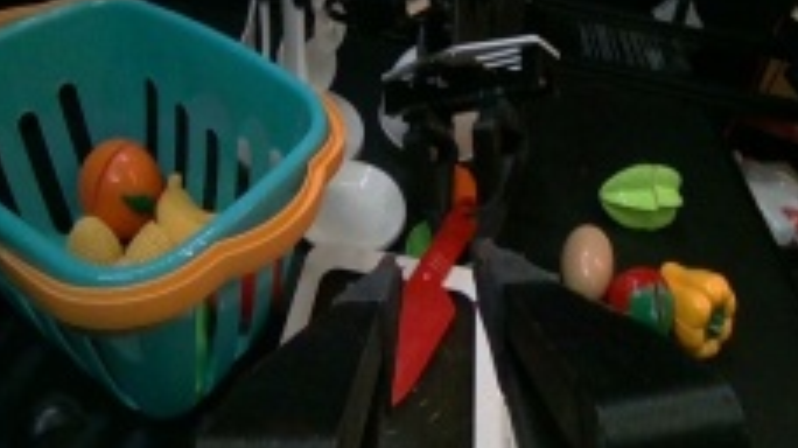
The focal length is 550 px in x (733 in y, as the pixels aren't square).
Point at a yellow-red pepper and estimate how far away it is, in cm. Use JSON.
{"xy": [705, 302], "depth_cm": 44.3}
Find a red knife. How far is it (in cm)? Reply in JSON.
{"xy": [428, 309], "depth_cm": 39.7}
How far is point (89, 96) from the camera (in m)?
0.434
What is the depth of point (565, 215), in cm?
56.9
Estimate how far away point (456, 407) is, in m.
0.353
